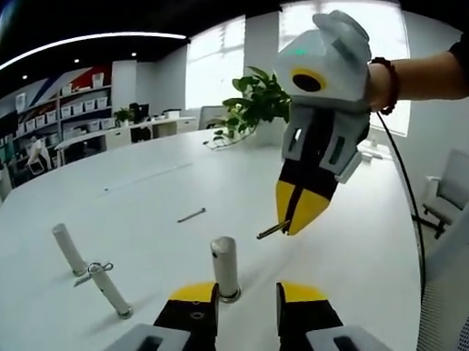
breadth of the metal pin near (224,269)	1.9 cm
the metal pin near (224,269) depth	14.4 cm
